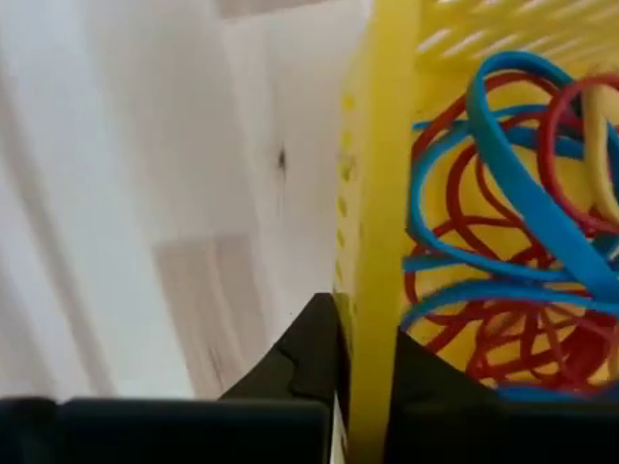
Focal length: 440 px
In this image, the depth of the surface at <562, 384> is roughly 15.7 centimeters.
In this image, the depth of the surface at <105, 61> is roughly 14.4 centimeters.
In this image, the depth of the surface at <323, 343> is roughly 7.6 centimeters.
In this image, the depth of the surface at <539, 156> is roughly 14.2 centimeters.
